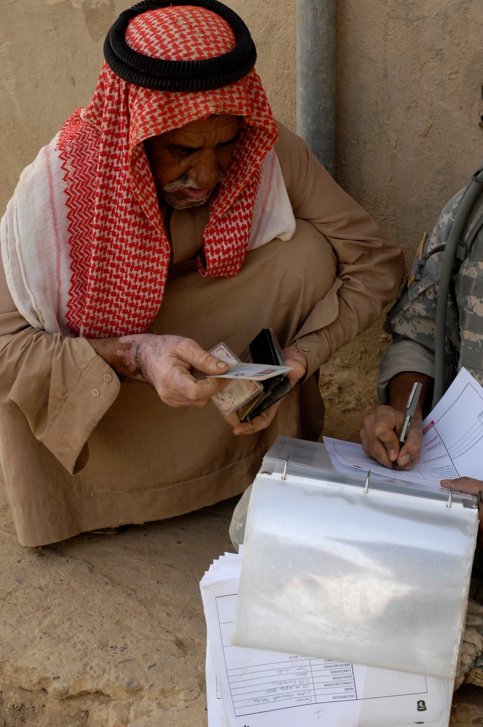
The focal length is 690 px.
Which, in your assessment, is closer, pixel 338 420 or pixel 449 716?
pixel 449 716

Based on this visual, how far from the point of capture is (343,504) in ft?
4.27

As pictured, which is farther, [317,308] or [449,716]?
[317,308]

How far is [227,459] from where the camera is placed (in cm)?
238

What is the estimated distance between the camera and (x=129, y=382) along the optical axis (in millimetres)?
2143

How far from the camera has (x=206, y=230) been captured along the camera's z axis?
204 cm

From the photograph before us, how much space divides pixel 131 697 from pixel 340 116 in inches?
88.6

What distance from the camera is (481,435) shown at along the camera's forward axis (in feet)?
5.43

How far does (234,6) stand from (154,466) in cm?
195

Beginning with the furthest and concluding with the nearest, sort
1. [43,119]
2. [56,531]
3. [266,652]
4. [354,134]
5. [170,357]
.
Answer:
1. [43,119]
2. [354,134]
3. [56,531]
4. [170,357]
5. [266,652]

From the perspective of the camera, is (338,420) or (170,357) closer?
(170,357)

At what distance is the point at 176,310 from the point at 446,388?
2.84 ft

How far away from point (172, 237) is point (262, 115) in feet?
1.43

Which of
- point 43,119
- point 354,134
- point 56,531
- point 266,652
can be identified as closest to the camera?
point 266,652

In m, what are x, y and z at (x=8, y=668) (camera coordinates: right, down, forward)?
(-0.61, 0.80, 1.80)

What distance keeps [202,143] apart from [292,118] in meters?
1.21

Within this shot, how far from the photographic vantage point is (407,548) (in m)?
1.25

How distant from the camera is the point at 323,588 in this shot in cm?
127

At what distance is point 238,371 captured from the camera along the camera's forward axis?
1.68 m

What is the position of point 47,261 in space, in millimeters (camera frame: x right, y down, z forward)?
(-545, -286, 1934)

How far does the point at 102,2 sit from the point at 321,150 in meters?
1.31

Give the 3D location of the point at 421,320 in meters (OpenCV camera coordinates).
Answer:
(0.56, -0.14, 2.16)

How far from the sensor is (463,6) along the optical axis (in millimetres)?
2455
